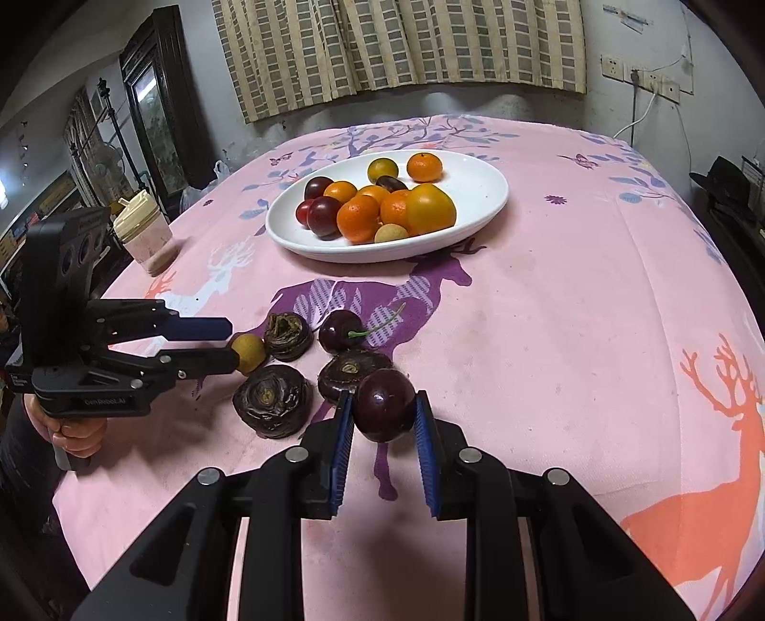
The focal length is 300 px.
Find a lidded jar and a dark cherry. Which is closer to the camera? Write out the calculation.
Lidded jar: pixel (143, 234), depth ≈ 30.4 cm
Dark cherry: pixel (384, 405), depth ≈ 10.4 cm
Comparison: 10.4 < 30.4
Closer to the camera: dark cherry
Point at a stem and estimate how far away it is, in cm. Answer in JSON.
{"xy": [376, 326], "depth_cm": 19.5}
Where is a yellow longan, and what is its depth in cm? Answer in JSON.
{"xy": [248, 352], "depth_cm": 18.6}
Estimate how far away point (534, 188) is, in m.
0.288
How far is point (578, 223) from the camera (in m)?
0.228
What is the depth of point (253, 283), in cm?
26.6
